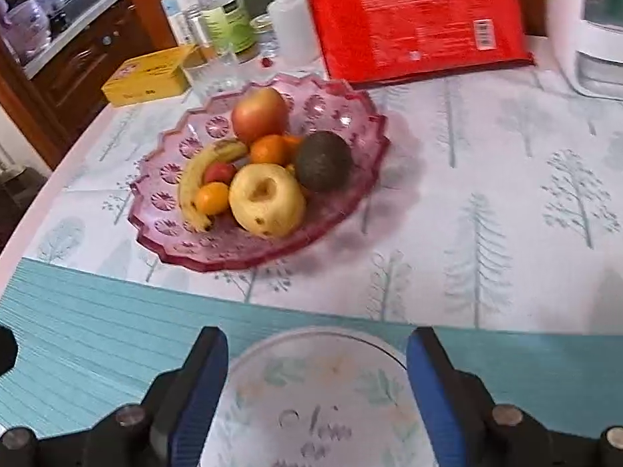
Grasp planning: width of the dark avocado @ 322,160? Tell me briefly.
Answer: Around 5.5 cm, I'd say.
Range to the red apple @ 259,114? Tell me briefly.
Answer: About 42.7 cm.
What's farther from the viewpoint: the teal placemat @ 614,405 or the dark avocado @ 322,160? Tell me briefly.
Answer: The dark avocado, I'd say.
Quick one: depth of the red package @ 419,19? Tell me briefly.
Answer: About 45.7 cm.
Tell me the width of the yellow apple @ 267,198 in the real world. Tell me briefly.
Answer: About 7.0 cm across.
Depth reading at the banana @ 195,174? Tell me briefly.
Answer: Looks like 42.3 cm.
